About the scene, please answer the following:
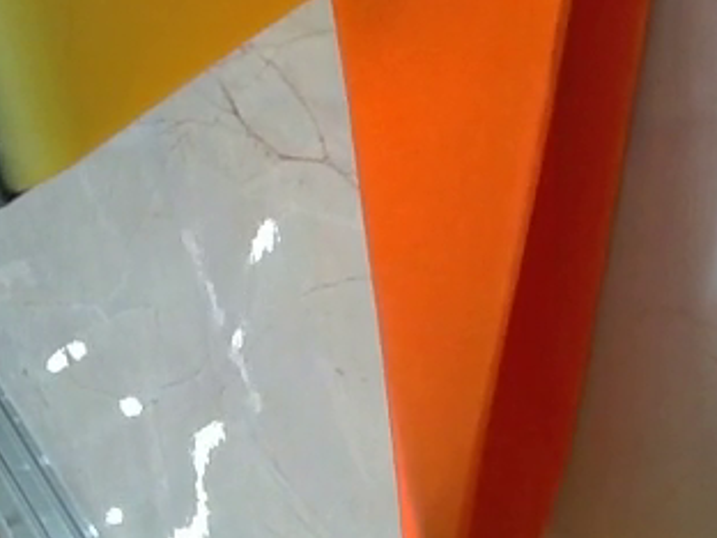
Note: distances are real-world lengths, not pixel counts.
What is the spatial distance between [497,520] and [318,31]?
0.06 m

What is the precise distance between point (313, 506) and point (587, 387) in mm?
63

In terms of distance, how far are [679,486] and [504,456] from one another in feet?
0.05

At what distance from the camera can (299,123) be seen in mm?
107

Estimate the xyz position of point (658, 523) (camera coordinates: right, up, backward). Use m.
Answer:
(0.028, -0.024, -0.082)

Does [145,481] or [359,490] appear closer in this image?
[359,490]

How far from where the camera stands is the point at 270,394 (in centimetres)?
13.4

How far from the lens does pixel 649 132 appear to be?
0.232 ft

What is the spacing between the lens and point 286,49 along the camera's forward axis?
0.10 meters

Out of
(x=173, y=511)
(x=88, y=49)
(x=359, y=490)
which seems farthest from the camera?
(x=173, y=511)

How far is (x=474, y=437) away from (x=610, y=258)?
0.070 feet

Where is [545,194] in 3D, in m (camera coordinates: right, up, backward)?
(0.016, 0.006, -0.075)

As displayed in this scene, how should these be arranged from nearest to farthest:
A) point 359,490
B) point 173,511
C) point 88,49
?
point 88,49 → point 359,490 → point 173,511

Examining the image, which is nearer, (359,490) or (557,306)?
(557,306)

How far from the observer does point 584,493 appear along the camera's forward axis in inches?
3.50

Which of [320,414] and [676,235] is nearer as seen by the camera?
[676,235]

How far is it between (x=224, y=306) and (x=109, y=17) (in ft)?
0.25

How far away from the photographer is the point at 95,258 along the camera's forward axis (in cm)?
17.1

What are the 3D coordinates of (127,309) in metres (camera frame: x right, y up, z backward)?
(-0.042, -0.007, -0.166)

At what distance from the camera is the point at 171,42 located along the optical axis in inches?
2.67

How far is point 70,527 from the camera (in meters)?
0.25

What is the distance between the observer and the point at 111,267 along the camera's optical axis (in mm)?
166

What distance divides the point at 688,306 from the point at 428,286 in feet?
0.08
